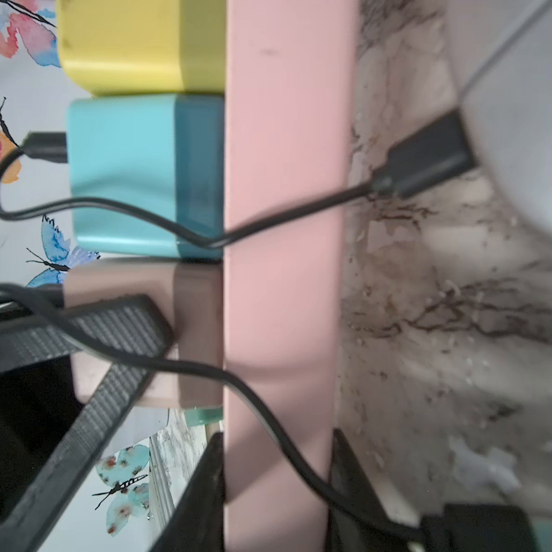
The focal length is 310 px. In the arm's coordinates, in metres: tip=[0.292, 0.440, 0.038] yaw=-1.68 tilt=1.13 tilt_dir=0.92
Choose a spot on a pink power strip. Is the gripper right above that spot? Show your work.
Pink power strip: at (284, 143)
Spot straight below the gripper: (349, 427)
Error right in the image ≈ 0.030 m (as if seen from straight overhead; perspective puts the point's pixel left of the landing spot)
Error up in the image ≈ 0.076 m
Image right, in the arm's axes = (cos(yaw), sin(yaw)) = (cos(-1.68), sin(-1.68)) = (-0.109, -0.994)
Image up, in the arm's axes = (-sin(yaw), cos(yaw)) = (0.994, -0.109)
Move = error right × image right + error up × image up = 0.030 × (-0.109, -0.994) + 0.076 × (0.994, -0.109) = (0.072, -0.038) m
New position = tip + move = (0.292, 0.440) + (0.072, -0.038) = (0.364, 0.402) m
Length of the move = √(0.072² + (-0.038)²) = 0.081 m
Lined up (within 0.02 m)? 0.081 ≥ 0.02, so no
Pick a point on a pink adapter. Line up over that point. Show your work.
Pink adapter: at (198, 311)
Spot straight below the gripper: (349, 427)
Error right in the image ≈ -0.001 m
Error up in the image ≈ 0.041 m
Image right, in the arm's axes = (cos(yaw), sin(yaw)) = (cos(-1.68), sin(-1.68)) = (-0.109, -0.994)
Image up, in the arm's axes = (-sin(yaw), cos(yaw)) = (0.994, -0.109)
Move = error right × image right + error up × image up = -0.001 × (-0.109, -0.994) + 0.041 × (0.994, -0.109) = (0.041, -0.003) m
New position = tip + move = (0.292, 0.440) + (0.041, -0.003) = (0.333, 0.437) m
Length of the move = √(0.041² + (-0.003)²) = 0.041 m
Lined up already (within 0.02 m)? 0.041 ≥ 0.02, so no
